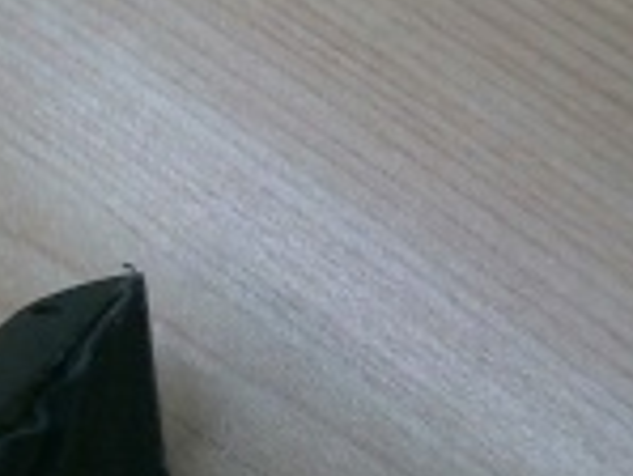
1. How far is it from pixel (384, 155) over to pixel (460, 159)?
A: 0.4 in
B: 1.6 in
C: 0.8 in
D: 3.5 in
A
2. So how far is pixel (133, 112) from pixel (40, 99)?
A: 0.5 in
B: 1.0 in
A
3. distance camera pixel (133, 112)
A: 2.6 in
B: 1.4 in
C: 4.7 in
C
